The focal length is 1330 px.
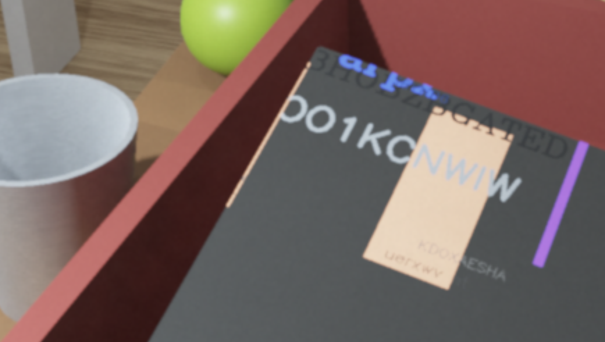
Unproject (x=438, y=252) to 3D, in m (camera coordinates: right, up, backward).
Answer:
(0.046, -0.028, -0.450)

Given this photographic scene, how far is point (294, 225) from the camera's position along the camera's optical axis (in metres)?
0.454

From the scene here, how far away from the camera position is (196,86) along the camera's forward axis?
0.710 metres

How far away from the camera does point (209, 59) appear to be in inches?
27.32

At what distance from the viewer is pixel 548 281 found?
0.446 metres

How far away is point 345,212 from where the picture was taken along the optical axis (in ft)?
1.503

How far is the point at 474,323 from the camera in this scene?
43.5cm

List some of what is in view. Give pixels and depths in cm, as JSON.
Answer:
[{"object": "cup", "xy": [34, 148], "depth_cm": 57.7}]

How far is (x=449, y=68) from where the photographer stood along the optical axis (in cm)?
66.4

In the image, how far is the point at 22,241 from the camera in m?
0.522
